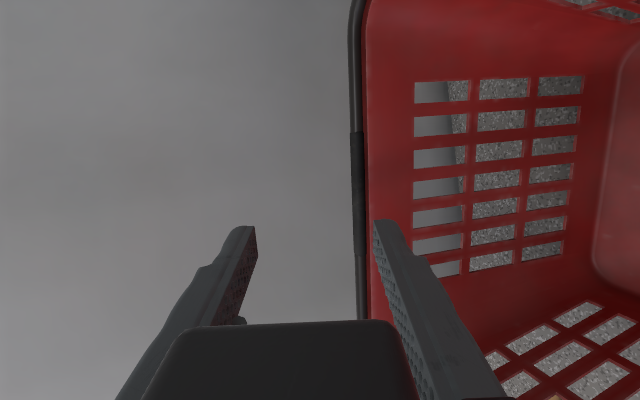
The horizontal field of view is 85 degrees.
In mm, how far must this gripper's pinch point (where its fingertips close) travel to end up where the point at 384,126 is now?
118

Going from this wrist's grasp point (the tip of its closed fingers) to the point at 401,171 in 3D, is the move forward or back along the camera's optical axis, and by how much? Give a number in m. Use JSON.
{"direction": "forward", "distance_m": 0.093}

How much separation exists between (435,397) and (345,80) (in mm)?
399

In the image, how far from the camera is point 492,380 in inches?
2.97

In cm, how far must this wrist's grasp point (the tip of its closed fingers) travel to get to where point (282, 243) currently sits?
23.8

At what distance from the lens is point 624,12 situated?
0.287 metres

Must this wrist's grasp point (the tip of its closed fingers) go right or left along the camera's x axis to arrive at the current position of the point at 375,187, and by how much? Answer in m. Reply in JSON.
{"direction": "right", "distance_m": 0.044}

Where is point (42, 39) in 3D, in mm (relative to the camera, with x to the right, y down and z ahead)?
(-252, -146, 316)

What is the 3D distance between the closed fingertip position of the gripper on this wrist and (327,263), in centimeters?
25.9

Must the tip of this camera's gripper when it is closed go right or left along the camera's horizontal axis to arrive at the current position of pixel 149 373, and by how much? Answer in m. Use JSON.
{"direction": "left", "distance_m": 0.038}

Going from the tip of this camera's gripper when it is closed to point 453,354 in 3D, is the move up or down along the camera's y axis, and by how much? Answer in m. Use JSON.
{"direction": "down", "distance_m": 0.018}

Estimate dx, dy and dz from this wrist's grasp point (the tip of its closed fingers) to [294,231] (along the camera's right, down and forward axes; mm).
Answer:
(-27, 18, 237)

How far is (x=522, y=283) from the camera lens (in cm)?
31.8

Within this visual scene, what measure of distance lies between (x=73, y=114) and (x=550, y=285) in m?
0.470

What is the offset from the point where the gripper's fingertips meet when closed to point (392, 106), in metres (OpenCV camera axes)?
(0.054, -0.085, 0.079)

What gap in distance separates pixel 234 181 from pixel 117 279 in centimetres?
14.8

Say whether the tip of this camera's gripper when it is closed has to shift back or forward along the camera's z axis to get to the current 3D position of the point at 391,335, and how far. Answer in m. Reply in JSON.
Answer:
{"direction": "back", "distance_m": 0.122}

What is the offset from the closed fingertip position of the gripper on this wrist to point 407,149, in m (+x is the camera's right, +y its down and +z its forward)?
(0.067, -0.056, 0.090)

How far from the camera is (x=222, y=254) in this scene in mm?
138

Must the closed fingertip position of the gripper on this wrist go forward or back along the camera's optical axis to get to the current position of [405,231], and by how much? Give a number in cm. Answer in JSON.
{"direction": "forward", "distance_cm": 10.6}
